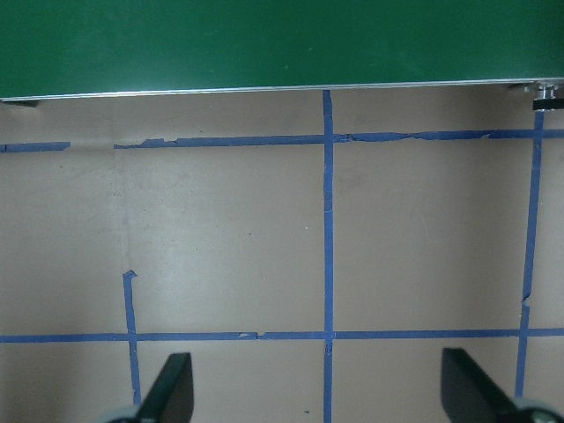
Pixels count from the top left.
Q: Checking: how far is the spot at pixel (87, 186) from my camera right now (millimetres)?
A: 487 mm
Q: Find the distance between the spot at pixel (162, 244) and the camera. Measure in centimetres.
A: 49.6 cm
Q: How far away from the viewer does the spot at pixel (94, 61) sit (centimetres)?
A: 39.6 cm
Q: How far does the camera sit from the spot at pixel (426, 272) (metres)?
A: 0.494 m
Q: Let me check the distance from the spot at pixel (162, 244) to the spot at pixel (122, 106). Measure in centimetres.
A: 16.9 cm
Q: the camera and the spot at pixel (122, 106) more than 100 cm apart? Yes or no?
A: no
